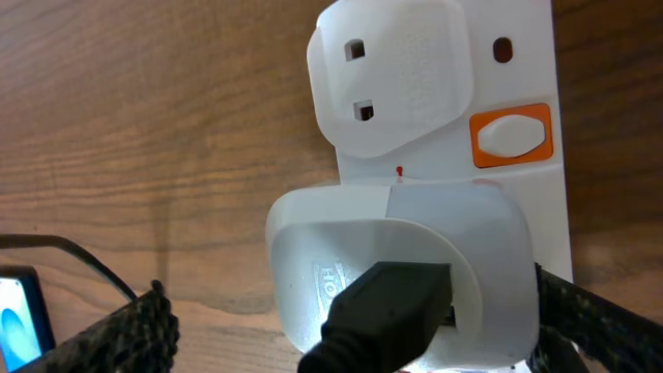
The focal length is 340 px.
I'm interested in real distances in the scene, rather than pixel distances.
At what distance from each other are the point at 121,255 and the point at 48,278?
0.098 metres

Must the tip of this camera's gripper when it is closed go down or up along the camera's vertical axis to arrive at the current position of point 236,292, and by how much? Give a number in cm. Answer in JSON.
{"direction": "down", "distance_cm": 2.2}

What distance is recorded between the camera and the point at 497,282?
67 millimetres

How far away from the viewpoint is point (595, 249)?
0.108 m

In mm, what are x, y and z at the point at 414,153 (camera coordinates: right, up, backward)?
(25, 9, -98)

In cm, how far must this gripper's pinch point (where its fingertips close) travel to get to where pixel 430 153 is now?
5.3

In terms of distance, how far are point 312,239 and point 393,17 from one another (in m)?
0.065

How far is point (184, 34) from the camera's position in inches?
6.37

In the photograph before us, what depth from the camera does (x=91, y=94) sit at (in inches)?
7.78

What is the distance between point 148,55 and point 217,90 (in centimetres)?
4.9

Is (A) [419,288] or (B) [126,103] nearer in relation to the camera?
(A) [419,288]

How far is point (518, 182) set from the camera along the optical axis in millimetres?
92

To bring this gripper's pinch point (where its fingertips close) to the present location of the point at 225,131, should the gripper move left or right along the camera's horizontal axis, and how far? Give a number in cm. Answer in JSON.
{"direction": "left", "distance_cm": 4.9}

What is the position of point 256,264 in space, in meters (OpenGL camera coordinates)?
(-0.036, -0.040, -0.167)

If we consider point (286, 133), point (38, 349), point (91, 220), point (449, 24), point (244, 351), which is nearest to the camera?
point (449, 24)

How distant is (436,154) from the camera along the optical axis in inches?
3.77

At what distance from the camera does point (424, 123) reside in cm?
9.4

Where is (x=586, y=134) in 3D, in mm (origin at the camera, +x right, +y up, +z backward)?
(80, 16, -103)

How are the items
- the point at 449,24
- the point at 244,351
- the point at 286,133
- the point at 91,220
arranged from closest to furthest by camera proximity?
the point at 449,24, the point at 286,133, the point at 244,351, the point at 91,220

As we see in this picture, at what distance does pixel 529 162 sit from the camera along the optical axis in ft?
0.298

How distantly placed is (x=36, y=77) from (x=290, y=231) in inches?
9.39

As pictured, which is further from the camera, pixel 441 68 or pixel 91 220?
pixel 91 220

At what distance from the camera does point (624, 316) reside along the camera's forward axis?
2.39 inches

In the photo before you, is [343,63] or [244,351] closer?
[343,63]

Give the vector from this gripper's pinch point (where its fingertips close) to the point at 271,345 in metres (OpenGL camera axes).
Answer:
(-0.029, -0.048, -0.078)

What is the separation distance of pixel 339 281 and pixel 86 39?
0.689ft

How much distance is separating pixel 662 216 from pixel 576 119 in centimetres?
3.7
